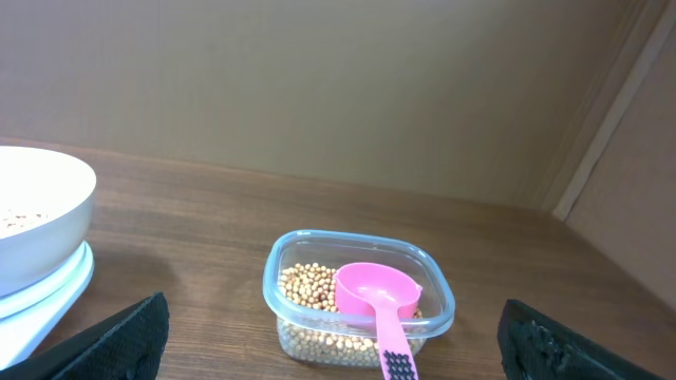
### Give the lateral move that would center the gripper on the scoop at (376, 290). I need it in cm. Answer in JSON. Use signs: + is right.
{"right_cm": 3.9}

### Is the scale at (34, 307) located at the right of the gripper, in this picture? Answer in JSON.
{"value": false}

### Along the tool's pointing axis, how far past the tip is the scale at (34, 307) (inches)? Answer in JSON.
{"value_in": 5.0}

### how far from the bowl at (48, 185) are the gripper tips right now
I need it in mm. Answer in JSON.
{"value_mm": 368}

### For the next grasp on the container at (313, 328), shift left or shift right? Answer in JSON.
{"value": "left"}

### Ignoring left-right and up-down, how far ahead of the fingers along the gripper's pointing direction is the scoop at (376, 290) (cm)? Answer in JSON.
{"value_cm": 18.4}

